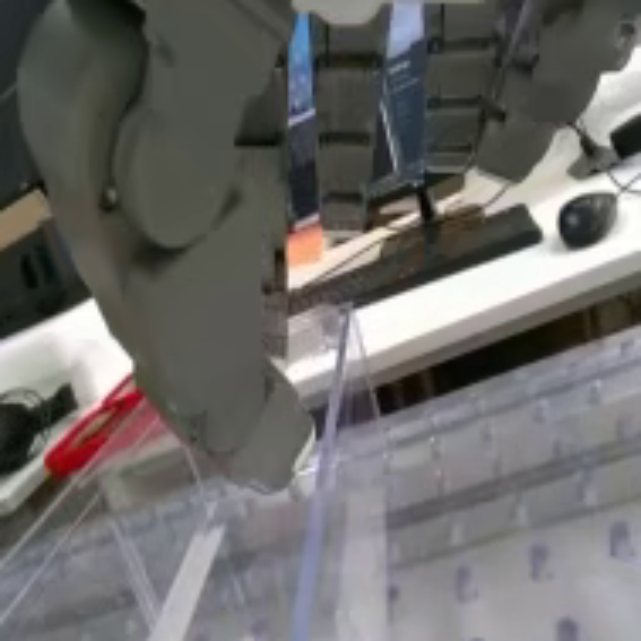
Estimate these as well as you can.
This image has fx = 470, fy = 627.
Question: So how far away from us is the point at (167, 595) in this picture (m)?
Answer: 0.196 m

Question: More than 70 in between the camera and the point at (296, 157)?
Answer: No

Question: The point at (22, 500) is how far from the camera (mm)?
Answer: 663 mm

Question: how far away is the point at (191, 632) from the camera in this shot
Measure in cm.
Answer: 17.8 cm

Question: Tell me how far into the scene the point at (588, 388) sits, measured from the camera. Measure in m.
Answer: 0.217 m

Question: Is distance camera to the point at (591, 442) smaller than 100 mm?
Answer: No

